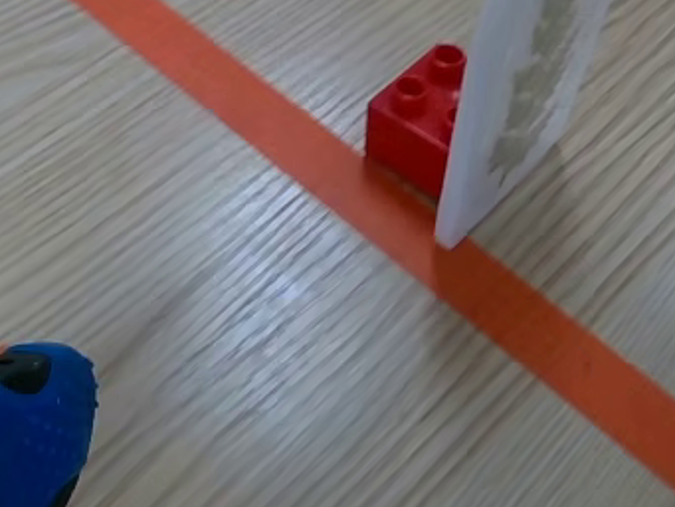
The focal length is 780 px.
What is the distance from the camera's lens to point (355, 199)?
209 mm

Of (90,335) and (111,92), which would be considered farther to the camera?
(111,92)

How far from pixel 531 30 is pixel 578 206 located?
7.0 centimetres

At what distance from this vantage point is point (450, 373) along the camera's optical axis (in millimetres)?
182

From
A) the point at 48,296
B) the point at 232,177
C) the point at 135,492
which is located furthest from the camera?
the point at 232,177

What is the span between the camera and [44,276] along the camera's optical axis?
0.19 meters

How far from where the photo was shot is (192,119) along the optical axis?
0.723ft

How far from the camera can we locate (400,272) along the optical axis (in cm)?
19.7

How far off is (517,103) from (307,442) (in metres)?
0.09

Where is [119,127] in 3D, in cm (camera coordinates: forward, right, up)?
(21.7, -5.9, 3.4)

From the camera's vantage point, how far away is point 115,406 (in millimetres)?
172

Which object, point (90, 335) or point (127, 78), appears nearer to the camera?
point (90, 335)

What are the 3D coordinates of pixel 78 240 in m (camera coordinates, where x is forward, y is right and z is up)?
(0.196, -0.065, 0.003)

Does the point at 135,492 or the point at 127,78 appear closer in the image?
the point at 135,492

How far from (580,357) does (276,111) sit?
0.349ft

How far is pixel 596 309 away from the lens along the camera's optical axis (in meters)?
0.20

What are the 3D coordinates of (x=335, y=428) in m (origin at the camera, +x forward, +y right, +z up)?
(0.172, 0.000, -0.040)

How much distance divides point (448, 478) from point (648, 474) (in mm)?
46

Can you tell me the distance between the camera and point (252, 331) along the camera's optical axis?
0.607 ft

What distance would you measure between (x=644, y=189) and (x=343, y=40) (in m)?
0.10

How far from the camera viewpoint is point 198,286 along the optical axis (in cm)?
19.1

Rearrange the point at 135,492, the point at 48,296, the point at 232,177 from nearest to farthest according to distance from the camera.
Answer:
the point at 135,492, the point at 48,296, the point at 232,177

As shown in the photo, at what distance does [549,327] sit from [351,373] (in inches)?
2.01
